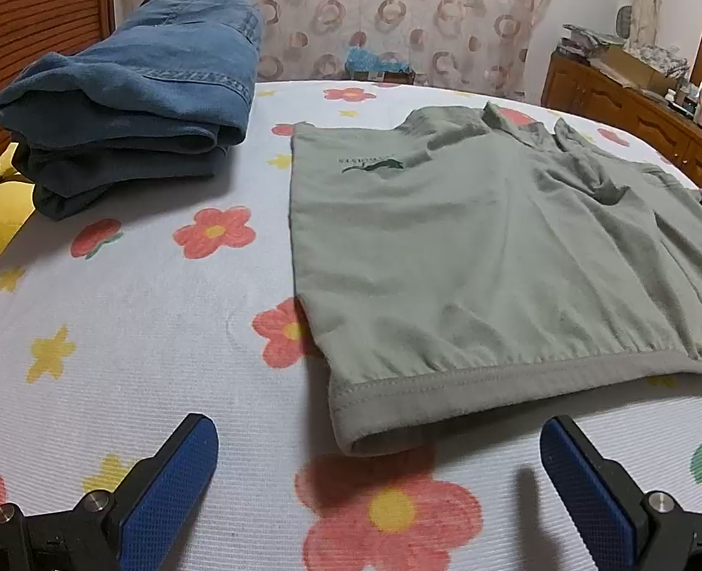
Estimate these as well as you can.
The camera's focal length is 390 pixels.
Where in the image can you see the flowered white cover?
<150, 345>
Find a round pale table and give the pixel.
Round pale table not visible.
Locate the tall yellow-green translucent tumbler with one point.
Not in view.
